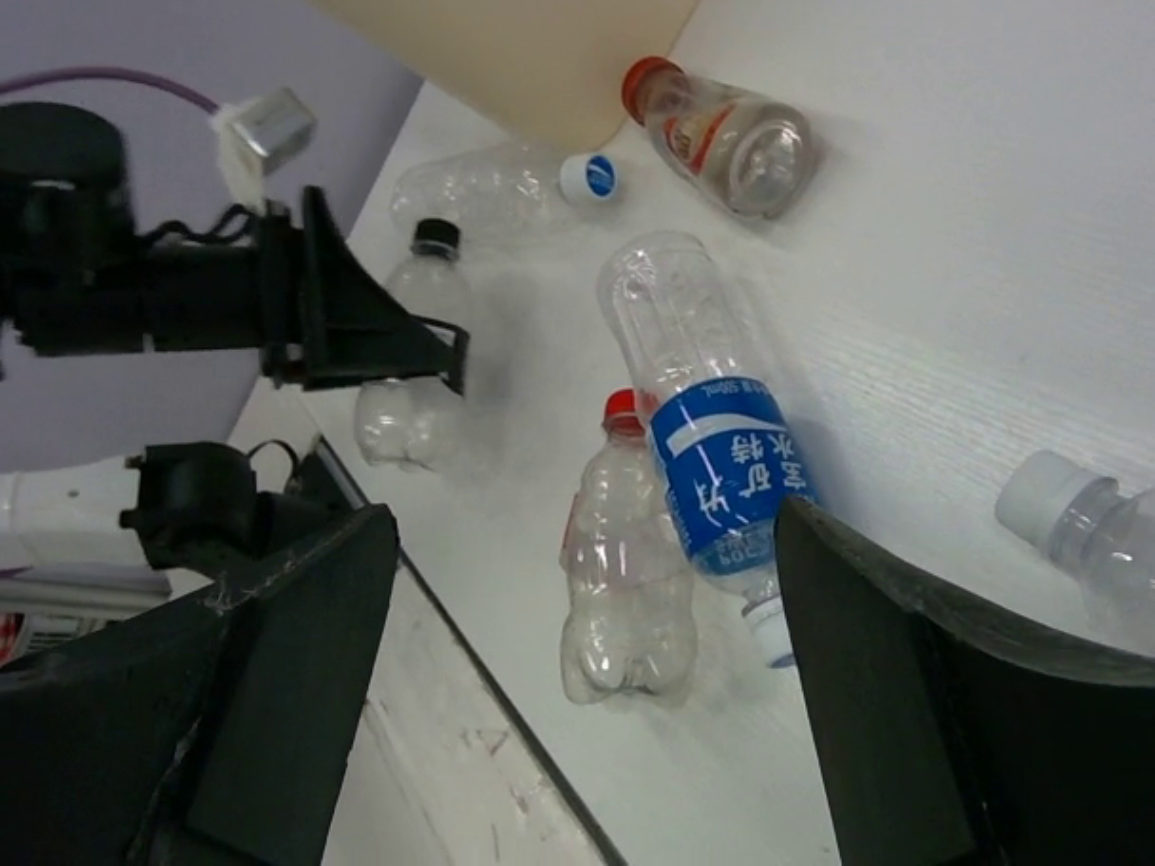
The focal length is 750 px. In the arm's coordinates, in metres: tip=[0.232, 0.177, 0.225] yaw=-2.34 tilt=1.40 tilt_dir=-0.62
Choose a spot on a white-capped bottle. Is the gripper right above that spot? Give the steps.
White-capped bottle: pixel (1121, 525)
Going straight down, the gripper lands at: (947, 646)
Offset right in the image ≈ 0.071 m
Offset up in the image ≈ 0.021 m
Image right, in the arm's axes = (cos(yaw), sin(yaw)) = (cos(-2.34), sin(-2.34)) = (-0.696, -0.718)
Image up, in the arm's axes = (-sin(yaw), cos(yaw)) = (0.718, -0.696)
Move = offset right × image right + offset up × image up = 0.071 × (-0.696, -0.718) + 0.021 × (0.718, -0.696) = (-0.034, -0.066) m
Goal = tip + move = (0.232, 0.177) + (-0.034, -0.066) = (0.198, 0.111) m
Distance to move = √((-0.034)² + (-0.066)²) = 0.074 m
Lined up (within 0.02 m)? 0.074 ≥ 0.02, so no
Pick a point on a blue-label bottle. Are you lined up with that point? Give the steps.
Blue-label bottle: pixel (713, 430)
Going straight down, the gripper lands at: (947, 646)
Offset right in the image ≈ -0.054 m
Offset up in the image ≈ 0.084 m
Image right, in the arm's axes = (cos(yaw), sin(yaw)) = (cos(-2.34), sin(-2.34)) = (-0.696, -0.718)
Image up, in the arm's axes = (-sin(yaw), cos(yaw)) = (0.718, -0.696)
Move = offset right × image right + offset up × image up = -0.054 × (-0.696, -0.718) + 0.084 × (0.718, -0.696) = (0.098, -0.020) m
Goal = tip + move = (0.232, 0.177) + (0.098, -0.020) = (0.330, 0.157) m
Distance to move = √(0.098² + (-0.020)²) = 0.100 m
Lined up (within 0.02 m)? 0.100 ≥ 0.02, so no
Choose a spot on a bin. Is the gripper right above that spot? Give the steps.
Bin: pixel (511, 33)
Going straight down, the gripper lands at: (947, 646)
Offset right in the image ≈ -0.130 m
Offset up in the image ≈ 0.341 m
Image right, in the arm's axes = (cos(yaw), sin(yaw)) = (cos(-2.34), sin(-2.34)) = (-0.696, -0.718)
Image up, in the arm's axes = (-sin(yaw), cos(yaw)) = (0.718, -0.696)
Move = offset right × image right + offset up × image up = -0.130 × (-0.696, -0.718) + 0.341 × (0.718, -0.696) = (0.335, -0.144) m
Goal = tip + move = (0.232, 0.177) + (0.335, -0.144) = (0.567, 0.033) m
Distance to move = √(0.335² + (-0.144)²) = 0.365 m
Lined up (within 0.02 m)? 0.365 ≥ 0.02, so no
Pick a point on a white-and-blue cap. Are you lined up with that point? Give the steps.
White-and-blue cap: pixel (593, 179)
Going straight down, the gripper lands at: (947, 646)
Offset right in the image ≈ -0.134 m
Offset up in the image ≈ 0.285 m
Image right, in the arm's axes = (cos(yaw), sin(yaw)) = (cos(-2.34), sin(-2.34)) = (-0.696, -0.718)
Image up, in the arm's axes = (-sin(yaw), cos(yaw)) = (0.718, -0.696)
Move = offset right × image right + offset up × image up = -0.134 × (-0.696, -0.718) + 0.285 × (0.718, -0.696) = (0.298, -0.102) m
Goal = tip + move = (0.232, 0.177) + (0.298, -0.102) = (0.530, 0.075) m
Distance to move = √(0.298² + (-0.102)²) = 0.315 m
Lined up (within 0.02 m)? 0.315 ≥ 0.02, so no
